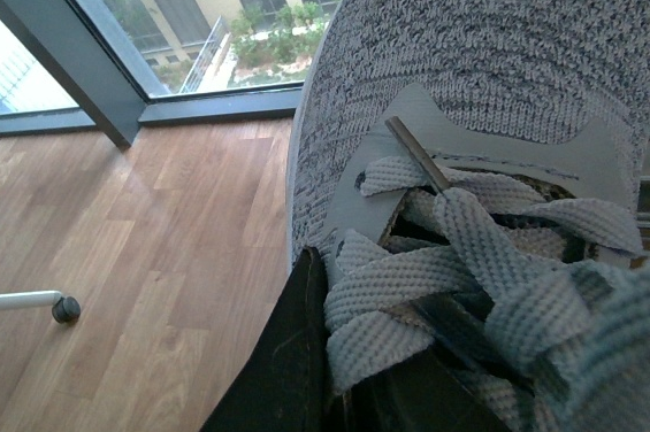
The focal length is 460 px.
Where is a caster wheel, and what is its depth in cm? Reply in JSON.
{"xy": [66, 311], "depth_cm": 99.2}
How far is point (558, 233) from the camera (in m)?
0.08
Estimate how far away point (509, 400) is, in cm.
6.9
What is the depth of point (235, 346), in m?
0.82
